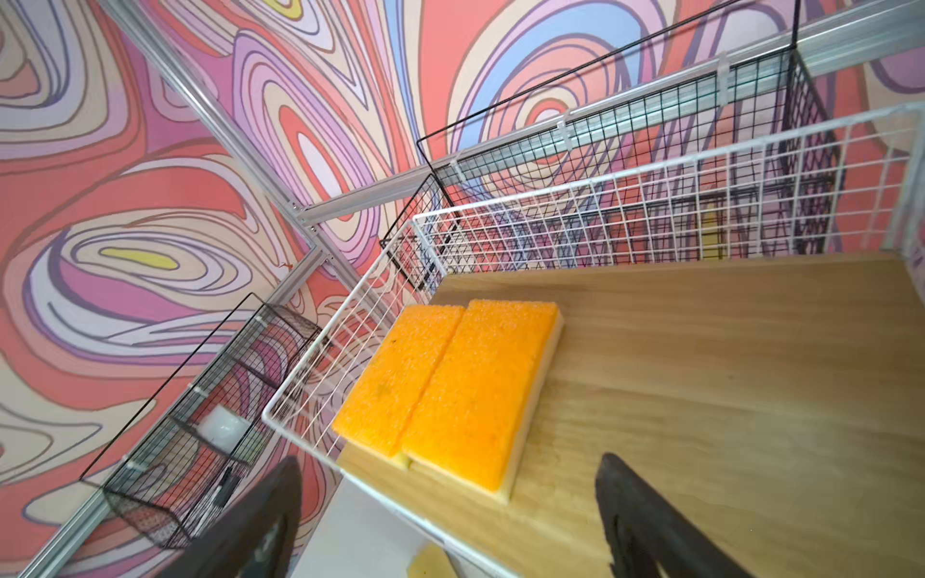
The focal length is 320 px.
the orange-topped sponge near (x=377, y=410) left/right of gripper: left
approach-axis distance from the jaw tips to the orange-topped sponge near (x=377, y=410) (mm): 106
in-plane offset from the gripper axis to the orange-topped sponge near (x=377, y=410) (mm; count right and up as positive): -51, -87
